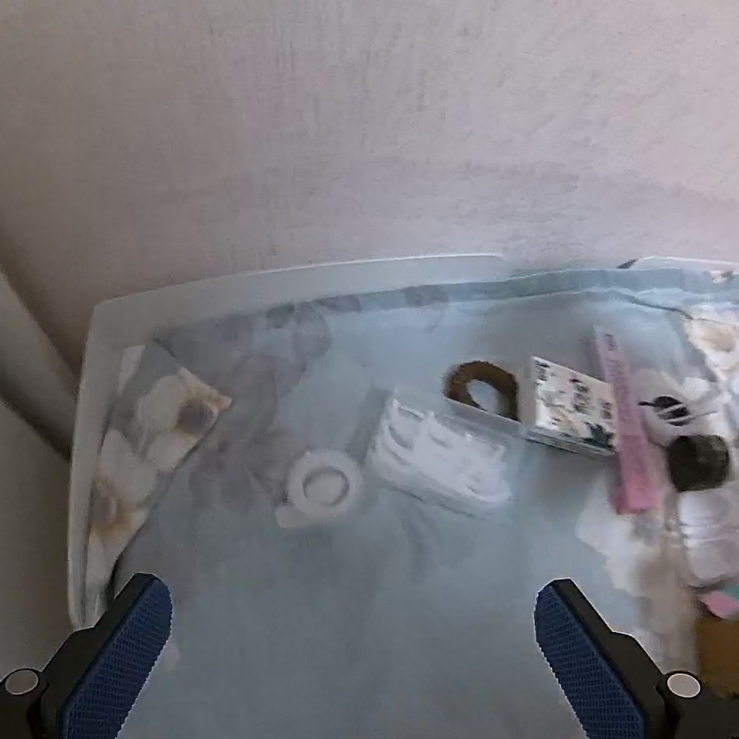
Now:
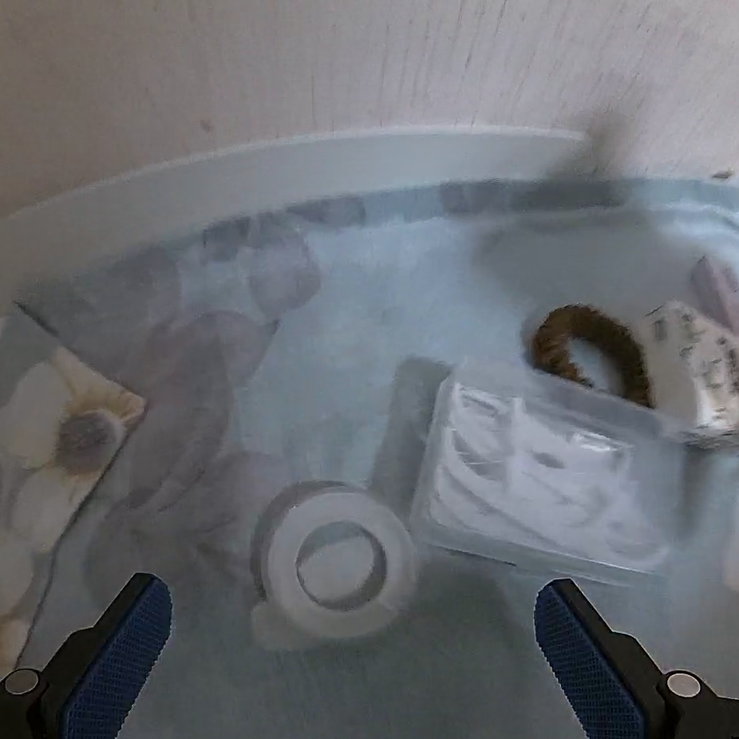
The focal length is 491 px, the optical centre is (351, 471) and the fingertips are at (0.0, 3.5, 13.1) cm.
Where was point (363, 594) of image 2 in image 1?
[336, 501]
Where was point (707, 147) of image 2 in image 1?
[608, 246]
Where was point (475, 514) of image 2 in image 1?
[396, 466]
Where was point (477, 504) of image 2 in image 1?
[398, 461]
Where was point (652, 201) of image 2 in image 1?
[563, 289]
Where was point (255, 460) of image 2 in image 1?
[287, 434]
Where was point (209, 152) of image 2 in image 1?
[275, 269]
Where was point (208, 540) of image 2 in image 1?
[259, 471]
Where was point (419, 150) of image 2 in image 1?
[392, 270]
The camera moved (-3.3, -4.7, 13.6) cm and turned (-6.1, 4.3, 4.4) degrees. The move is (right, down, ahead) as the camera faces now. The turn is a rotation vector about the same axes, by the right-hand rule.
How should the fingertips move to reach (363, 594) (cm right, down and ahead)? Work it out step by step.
Same point in image 1: (336, 501)
Lens distortion: small
With the camera's turn undone = (336, 501) rotated by (6.1, -4.3, -4.4) degrees = (299, 451)
Parallax in y = 451 - 594 = -143 px
Pixels from centre = 451 - 471 = -20 px
Depth = (focal length * move down - pixels from centre * move ahead) / parallax = (491 * (-4.7) - (-20) * 13.6) / (-143) = (-2307.7 - (-272)) / (-143) = -2035.7 / (-143) = 14.2 cm
Right of the camera = (x - centre x) * depth / focal length = (363 - 351) * 14.2 / 491 = 0.3 cm
Down from the camera = (y - centre y) * depth / focal length = (594 - 471) * 14.2 / 491 = 3.6 cm
From the fingertips = (right, down, depth) - fingertips = (0.3, 3.6, 14.2) - (0.0, 3.5, 13.1) = (0.3, 0.1, 1.1) cm
Would the fingertips close on that exact spot? maybe
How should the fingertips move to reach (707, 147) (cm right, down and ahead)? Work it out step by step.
Same point in image 1: (608, 246)
Lens distortion: too large to triangulate
Depth by eye: about 15.5 cm
Right of the camera: about 17.8 cm
Down from the camera: about -16.2 cm
From the fingertips = (right, down, depth) - fingertips = (17.8, -16.2, 15.5) - (0.0, 3.5, 13.1) = (17.8, -19.7, 2.4) cm
Would the fingertips close on that exact spot? no
